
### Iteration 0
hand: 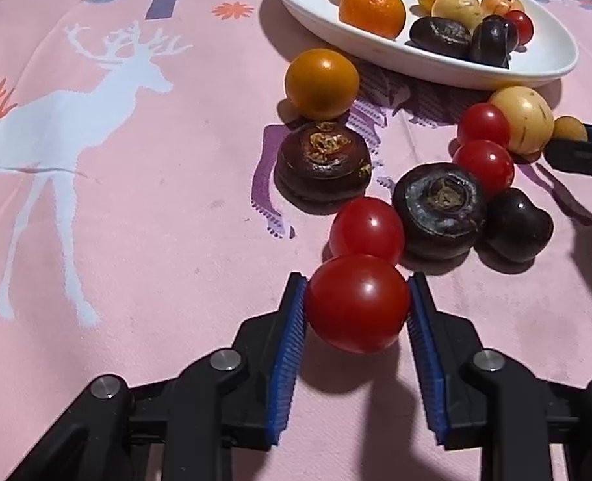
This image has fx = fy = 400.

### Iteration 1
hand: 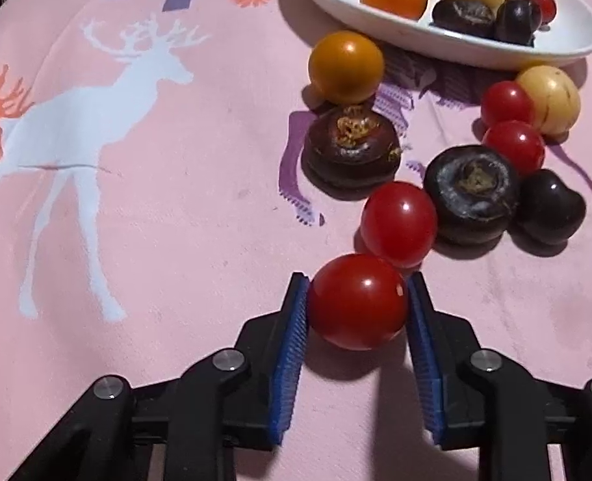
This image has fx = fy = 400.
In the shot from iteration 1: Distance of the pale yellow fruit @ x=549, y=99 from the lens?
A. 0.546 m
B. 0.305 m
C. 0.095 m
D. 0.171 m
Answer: D. 0.171 m
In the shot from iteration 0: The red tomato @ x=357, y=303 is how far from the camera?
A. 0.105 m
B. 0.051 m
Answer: A. 0.105 m
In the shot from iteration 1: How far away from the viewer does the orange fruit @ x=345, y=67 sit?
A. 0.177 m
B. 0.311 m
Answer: A. 0.177 m
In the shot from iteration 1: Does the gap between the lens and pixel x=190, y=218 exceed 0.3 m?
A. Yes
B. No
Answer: B. No
